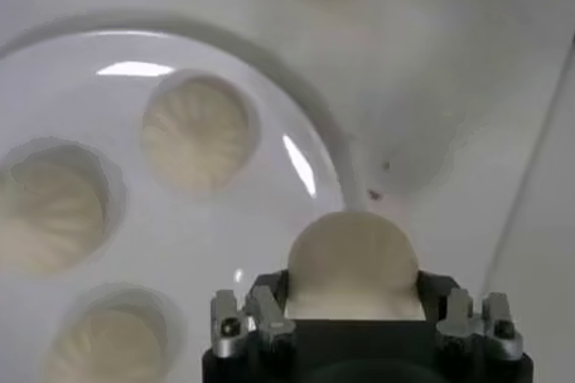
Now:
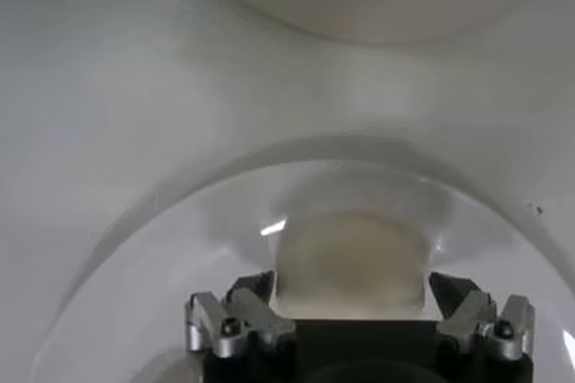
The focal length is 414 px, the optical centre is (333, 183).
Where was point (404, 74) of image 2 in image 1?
[289, 5]
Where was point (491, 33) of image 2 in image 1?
[364, 0]
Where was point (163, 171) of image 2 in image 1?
[75, 8]
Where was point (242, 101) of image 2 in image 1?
out of view
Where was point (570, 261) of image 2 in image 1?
[357, 176]
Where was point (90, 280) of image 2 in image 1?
out of view
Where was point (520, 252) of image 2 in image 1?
[319, 154]
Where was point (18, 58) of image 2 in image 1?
out of view
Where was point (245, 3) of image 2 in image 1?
out of view
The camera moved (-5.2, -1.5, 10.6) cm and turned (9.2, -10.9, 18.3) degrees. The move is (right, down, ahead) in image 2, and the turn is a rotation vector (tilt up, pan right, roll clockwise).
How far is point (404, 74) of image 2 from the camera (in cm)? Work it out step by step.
Match in image 1: (289, 5)
Lens distortion: small
With the camera's turn undone = (289, 5) rotated by (-9.2, 10.9, -18.3) degrees = (327, 89)
Disparity in x = 327 - 404 = -77 px
Pixels from centre = 327 - 333 = -6 px
Depth = (focal length * move right - pixels from centre * move ahead) / disparity = (414 * (-5.2) - (-6) * 10.6) / (-77) = (-2152.8 - (-63.6)) / (-77) = -2089.2 / (-77) = 27.1 cm
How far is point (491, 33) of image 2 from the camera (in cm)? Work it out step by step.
Match in image 1: (364, 0)
Lens distortion: small
With the camera's turn undone = (364, 0) rotated by (-9.2, 10.9, -18.3) degrees = (393, 59)
Disparity in x = 393 - 491 = -98 px
Pixels from centre = 393 - 333 = 60 px
Depth = (focal length * move right - pixels from centre * move ahead) / disparity = (414 * (-5.2) - 60 * 10.6) / (-98) = (-2152.8 - 636) / (-98) = -2788.8 / (-98) = 28.5 cm
